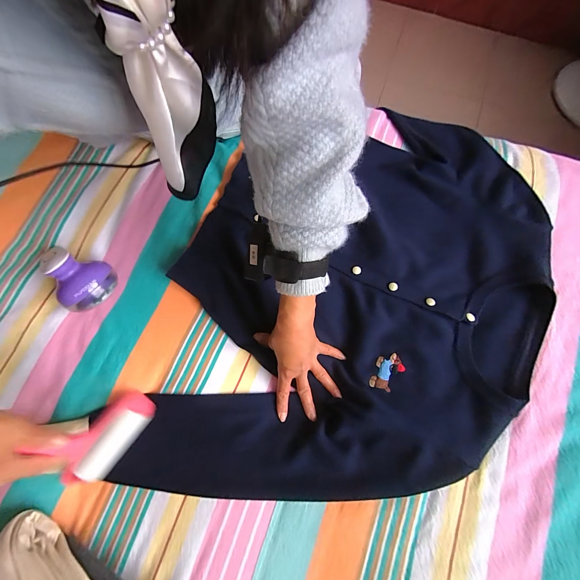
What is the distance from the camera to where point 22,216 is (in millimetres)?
457

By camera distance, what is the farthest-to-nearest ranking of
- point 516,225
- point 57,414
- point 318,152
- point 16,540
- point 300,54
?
point 516,225 > point 57,414 > point 16,540 > point 318,152 > point 300,54

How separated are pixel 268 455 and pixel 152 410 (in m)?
0.175

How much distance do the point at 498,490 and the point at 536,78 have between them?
4.914 ft

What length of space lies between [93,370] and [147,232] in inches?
8.74

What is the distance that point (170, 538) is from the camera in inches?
14.12

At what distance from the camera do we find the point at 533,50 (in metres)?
1.071

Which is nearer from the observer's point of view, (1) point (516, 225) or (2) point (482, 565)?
(2) point (482, 565)

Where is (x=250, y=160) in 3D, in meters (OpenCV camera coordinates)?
(-0.039, -0.127, 0.271)

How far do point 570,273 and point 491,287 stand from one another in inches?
5.31

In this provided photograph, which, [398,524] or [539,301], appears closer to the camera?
[398,524]

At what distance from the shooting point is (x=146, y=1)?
0.431ft

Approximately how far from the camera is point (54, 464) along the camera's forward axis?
30.4cm

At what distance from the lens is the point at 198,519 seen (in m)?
0.361

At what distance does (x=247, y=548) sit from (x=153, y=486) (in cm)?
14.7

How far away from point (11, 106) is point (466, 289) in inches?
20.83

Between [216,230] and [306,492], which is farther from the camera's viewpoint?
[216,230]

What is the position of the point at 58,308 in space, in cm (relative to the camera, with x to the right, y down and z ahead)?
(-35.7, 2.9, 42.6)

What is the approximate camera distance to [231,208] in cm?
45.4

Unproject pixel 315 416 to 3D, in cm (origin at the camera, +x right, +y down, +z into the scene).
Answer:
(3.8, 18.6, 40.6)

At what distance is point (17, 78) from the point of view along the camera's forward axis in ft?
0.544

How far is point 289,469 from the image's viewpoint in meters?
0.377

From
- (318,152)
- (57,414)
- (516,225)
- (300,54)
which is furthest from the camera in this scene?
(516,225)
